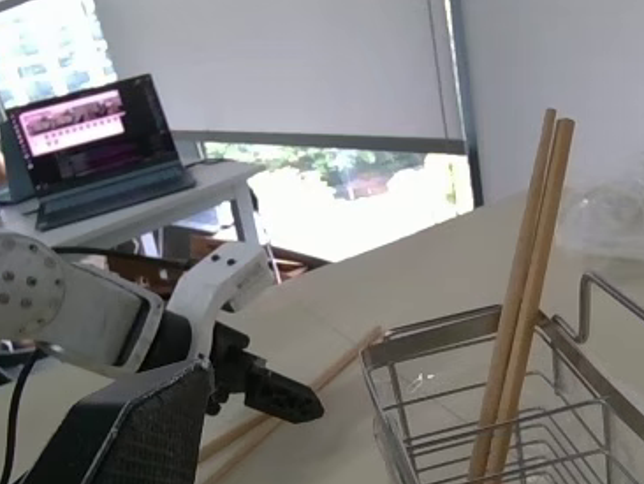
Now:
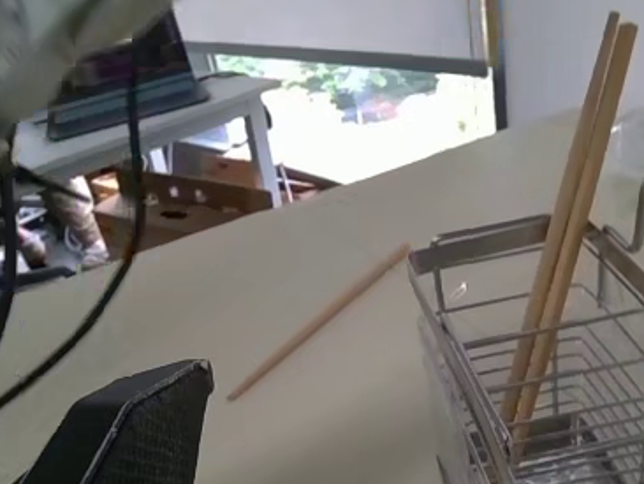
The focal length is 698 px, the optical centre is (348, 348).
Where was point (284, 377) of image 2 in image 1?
[257, 467]
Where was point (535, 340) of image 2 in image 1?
[493, 432]
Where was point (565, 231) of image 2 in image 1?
[516, 322]
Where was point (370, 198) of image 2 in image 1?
[348, 279]
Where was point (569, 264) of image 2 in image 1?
[522, 354]
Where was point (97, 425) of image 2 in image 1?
on the gripper
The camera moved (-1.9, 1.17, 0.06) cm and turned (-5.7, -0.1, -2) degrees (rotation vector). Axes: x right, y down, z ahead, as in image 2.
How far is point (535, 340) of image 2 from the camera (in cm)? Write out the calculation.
In image 1: (493, 432)
Lens distortion: small
With the camera's turn undone = (493, 432) rotated by (5.7, 0.1, 2) degrees = (491, 367)
Disparity in x = 491 − 535 = -44 px
Pixels from centre = 491 − 348 = 143 px
Depth = (focal length × move right − pixels from centre × move ahead) ÷ disparity = (698 × (-1.9) − 143 × 0.06) ÷ (-44) = (-1326.2 − 8.58) ÷ (-44) = -1334.78 ÷ (-44) = 30.3 cm
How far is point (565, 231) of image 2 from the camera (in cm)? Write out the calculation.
In image 1: (516, 322)
Lens distortion: small
With the camera's turn undone = (516, 322) rotated by (5.7, 0.1, 2) degrees = (521, 258)
Disparity in x = 521 − 565 = -44 px
Pixels from centre = 521 − 348 = 173 px
Depth = (focal length × move right − pixels from centre × move ahead) ÷ disparity = (698 × (-1.9) − 173 × 0.06) ÷ (-44) = (-1326.2 − 10.38) ÷ (-44) = -1336.58 ÷ (-44) = 30.4 cm
